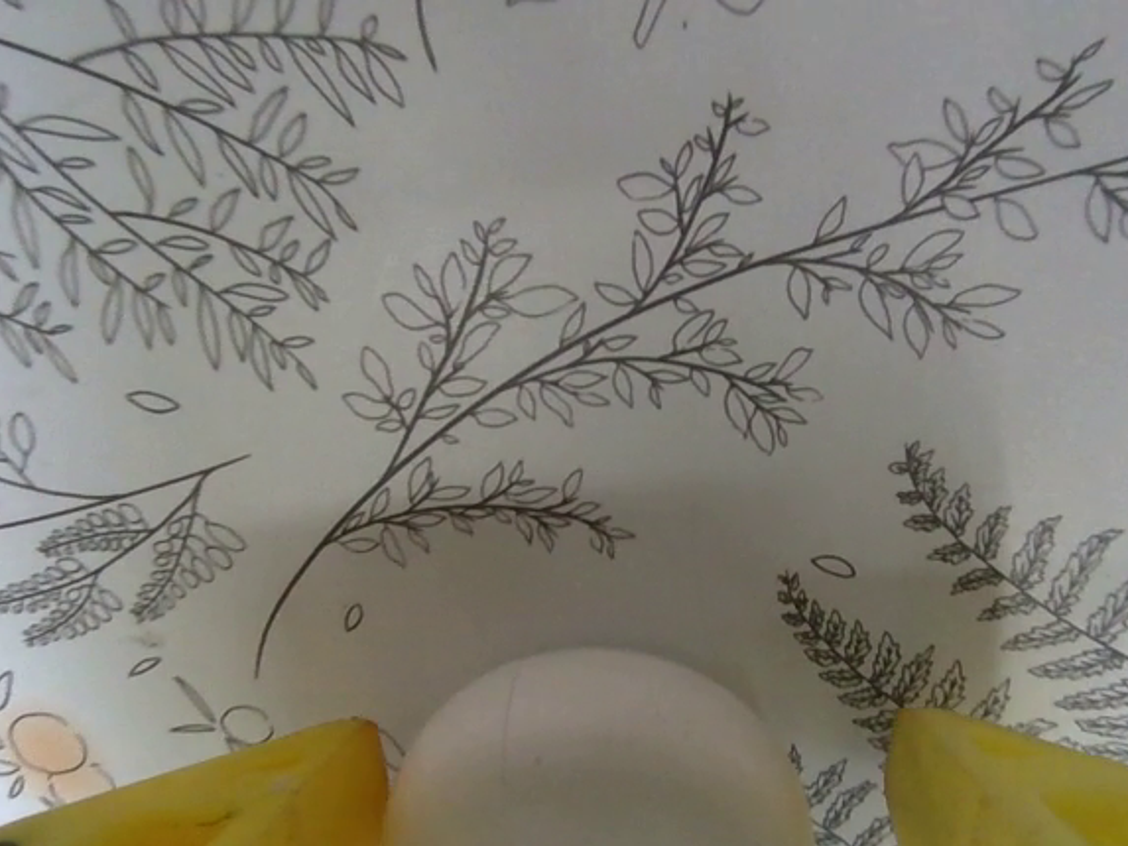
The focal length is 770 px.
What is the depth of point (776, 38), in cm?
7.1
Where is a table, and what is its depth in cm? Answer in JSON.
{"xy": [615, 237], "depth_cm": 7.8}
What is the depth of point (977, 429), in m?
0.082
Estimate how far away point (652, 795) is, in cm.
7.4
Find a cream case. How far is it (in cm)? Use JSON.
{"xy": [599, 795], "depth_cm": 7.4}
